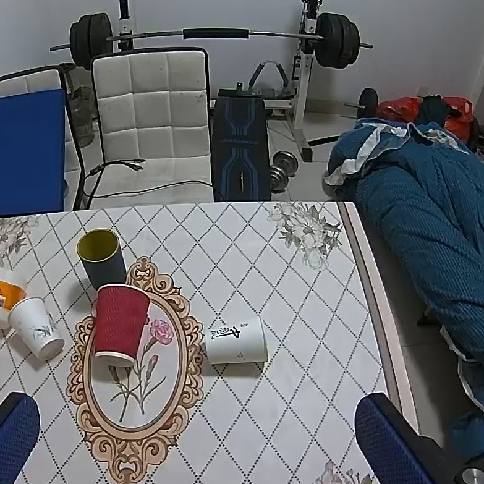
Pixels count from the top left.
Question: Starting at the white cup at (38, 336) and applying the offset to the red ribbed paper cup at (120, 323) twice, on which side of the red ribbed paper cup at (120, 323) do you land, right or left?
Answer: right

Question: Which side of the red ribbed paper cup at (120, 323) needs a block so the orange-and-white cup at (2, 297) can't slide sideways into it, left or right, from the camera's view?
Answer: left

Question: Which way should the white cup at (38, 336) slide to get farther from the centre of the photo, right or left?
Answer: left

